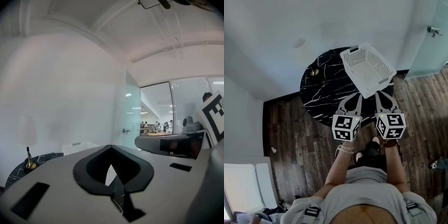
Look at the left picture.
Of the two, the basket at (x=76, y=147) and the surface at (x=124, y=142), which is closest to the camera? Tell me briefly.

The basket at (x=76, y=147), by the look of it.

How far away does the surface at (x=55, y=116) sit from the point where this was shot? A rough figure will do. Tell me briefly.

Maybe 0.6m.

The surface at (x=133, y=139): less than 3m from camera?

yes

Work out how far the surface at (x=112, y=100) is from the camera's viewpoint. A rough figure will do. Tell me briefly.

The camera is 1.2m from the surface at (x=112, y=100).

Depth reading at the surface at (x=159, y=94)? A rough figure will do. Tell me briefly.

2.2m, roughly.

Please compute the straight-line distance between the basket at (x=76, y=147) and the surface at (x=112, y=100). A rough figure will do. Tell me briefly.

My estimate is 0.9m.

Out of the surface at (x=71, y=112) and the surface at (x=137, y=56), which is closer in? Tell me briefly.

That's the surface at (x=71, y=112).

